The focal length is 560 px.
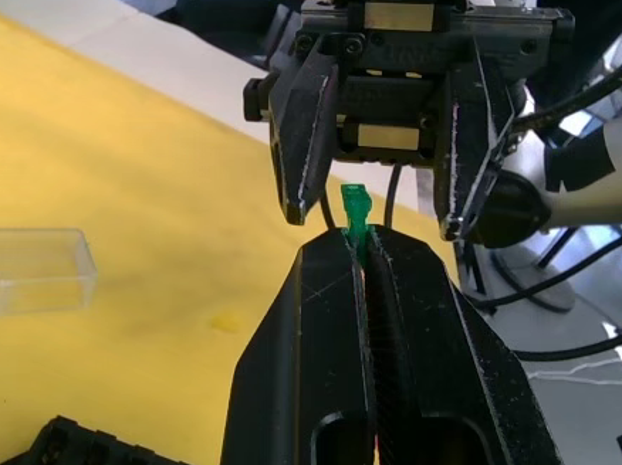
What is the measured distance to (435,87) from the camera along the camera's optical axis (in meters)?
0.161

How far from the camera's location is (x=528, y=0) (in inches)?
9.95

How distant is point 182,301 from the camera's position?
0.315 m

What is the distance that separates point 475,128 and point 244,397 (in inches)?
3.43

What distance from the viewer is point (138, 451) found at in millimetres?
211

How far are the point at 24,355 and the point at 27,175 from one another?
0.474ft

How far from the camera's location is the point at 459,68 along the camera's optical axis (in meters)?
0.146

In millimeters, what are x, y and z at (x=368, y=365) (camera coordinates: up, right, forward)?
(-15, 6, 63)

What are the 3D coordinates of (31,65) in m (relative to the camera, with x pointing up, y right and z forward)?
(0.141, -0.236, 0.462)

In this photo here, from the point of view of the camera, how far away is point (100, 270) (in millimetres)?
309

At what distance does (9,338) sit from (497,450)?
0.835 ft

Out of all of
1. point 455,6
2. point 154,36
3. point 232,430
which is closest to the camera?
point 232,430

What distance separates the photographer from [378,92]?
16.4cm

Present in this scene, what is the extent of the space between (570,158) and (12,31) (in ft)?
1.567

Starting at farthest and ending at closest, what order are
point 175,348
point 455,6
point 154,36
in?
point 154,36 > point 175,348 > point 455,6

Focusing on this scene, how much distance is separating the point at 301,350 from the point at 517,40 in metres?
0.121

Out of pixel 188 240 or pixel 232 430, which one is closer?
pixel 232 430

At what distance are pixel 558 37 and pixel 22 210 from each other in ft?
0.971

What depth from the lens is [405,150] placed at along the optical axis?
0.550 ft

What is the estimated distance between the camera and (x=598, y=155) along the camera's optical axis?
328 millimetres

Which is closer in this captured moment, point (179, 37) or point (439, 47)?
point (439, 47)

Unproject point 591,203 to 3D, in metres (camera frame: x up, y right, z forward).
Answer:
(0.017, 0.166, 0.333)

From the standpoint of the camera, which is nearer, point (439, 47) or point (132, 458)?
point (439, 47)
